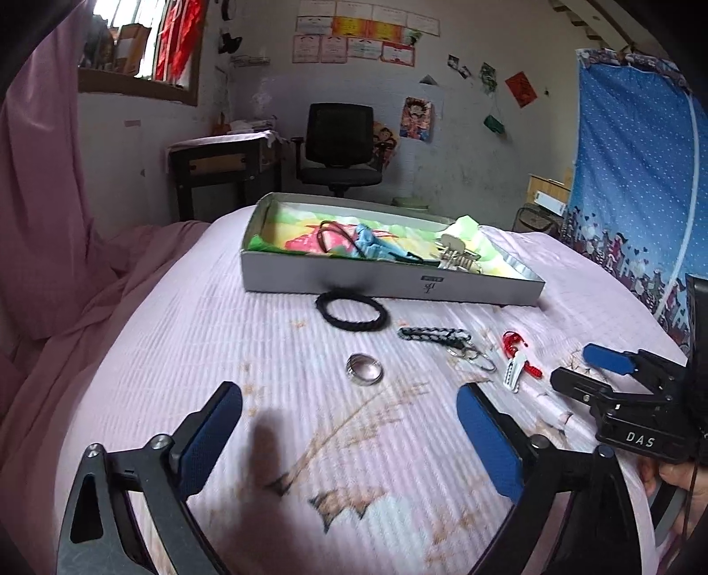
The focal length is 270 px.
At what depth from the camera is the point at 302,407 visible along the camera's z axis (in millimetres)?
127

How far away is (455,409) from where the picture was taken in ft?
0.445

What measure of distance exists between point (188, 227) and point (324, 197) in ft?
1.632

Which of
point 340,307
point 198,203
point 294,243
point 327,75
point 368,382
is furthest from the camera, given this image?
point 327,75

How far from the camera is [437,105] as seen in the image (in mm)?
1704

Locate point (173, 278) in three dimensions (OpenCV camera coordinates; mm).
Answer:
(-196, -32, 255)

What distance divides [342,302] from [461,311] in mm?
116

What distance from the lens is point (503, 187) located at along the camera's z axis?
7.099 ft

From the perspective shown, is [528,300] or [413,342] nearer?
[413,342]

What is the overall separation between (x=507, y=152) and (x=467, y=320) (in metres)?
2.661

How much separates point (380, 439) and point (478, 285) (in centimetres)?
19.9

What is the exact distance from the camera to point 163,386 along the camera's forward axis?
0.129 meters

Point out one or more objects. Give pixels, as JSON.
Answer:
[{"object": "ring", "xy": [364, 369]}]

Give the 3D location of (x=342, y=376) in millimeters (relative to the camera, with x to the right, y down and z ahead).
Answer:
(-4, 38, 148)

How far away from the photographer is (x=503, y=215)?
2336 millimetres

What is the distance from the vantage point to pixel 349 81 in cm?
153.4

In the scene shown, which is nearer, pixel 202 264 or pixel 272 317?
pixel 272 317

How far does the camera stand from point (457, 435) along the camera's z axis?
0.120 m
